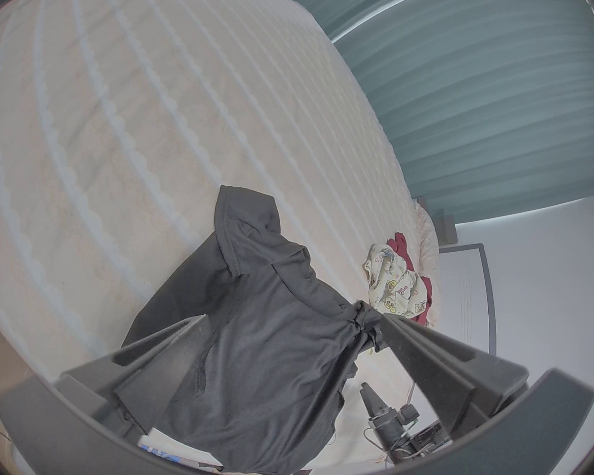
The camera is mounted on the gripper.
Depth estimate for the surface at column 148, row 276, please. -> Approximately 16.0 cm
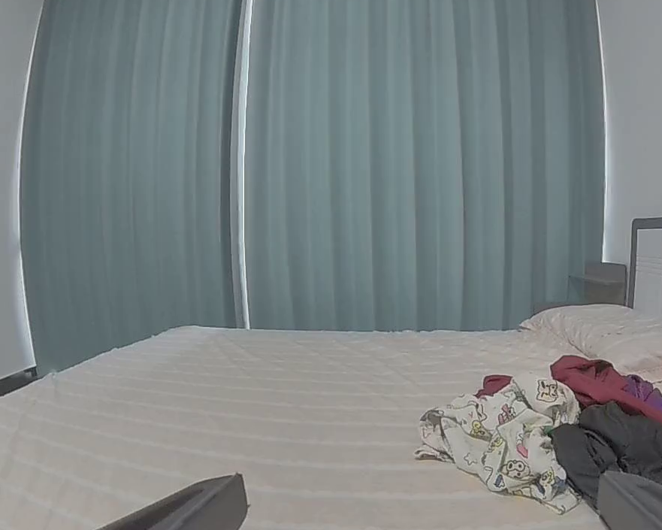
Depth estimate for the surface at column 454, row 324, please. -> Approximately 177.6 cm
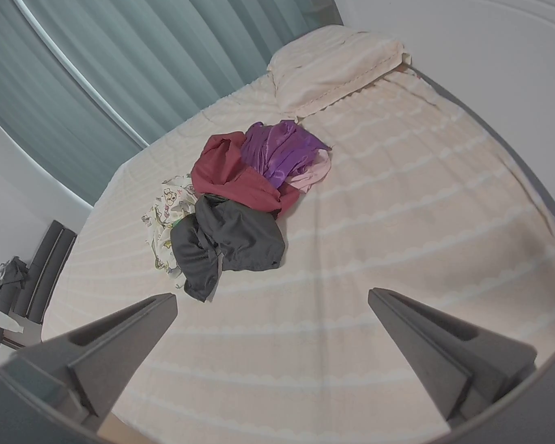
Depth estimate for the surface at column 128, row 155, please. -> Approximately 170.0 cm
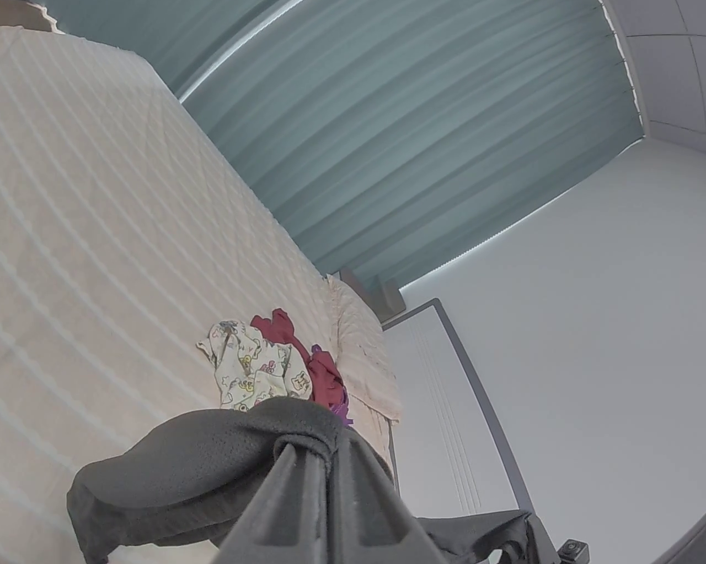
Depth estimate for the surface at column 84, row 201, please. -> Approximately 43.5 cm
